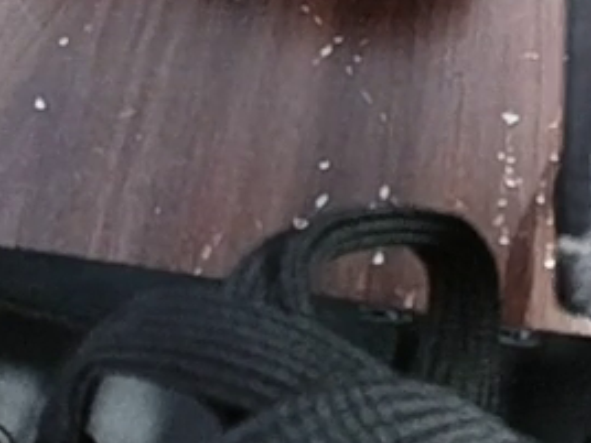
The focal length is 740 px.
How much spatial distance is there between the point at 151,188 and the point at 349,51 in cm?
6.2

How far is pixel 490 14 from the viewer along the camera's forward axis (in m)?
0.194

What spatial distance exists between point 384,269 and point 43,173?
0.086 meters

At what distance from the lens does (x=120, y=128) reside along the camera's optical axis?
18.0cm

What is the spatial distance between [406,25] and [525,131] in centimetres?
4.5

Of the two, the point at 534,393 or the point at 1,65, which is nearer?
the point at 534,393

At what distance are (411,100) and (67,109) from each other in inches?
3.43

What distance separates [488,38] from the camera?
190mm

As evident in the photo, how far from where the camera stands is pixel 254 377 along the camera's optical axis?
0.227 feet

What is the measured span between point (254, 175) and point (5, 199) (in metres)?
0.061

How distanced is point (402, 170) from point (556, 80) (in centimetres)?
5.1

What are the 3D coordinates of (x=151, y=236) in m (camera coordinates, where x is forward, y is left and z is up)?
(0.164, 0.032, -0.003)

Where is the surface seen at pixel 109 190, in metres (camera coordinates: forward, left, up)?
(0.171, 0.044, 0.007)

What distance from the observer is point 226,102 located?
18.2 cm

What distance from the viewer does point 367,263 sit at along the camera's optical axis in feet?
0.519

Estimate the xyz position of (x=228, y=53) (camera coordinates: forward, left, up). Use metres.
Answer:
(0.190, 0.018, 0.043)

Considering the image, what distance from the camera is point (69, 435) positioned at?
0.270ft

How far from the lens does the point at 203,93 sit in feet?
0.603

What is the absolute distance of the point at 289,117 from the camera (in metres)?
0.179

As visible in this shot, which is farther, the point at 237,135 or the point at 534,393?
the point at 237,135
